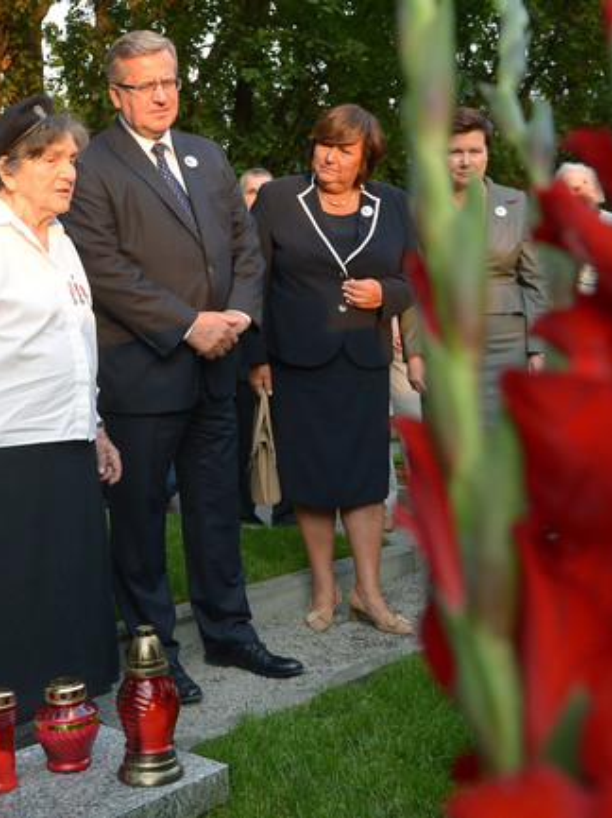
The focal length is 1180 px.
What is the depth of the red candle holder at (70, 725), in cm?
365.6
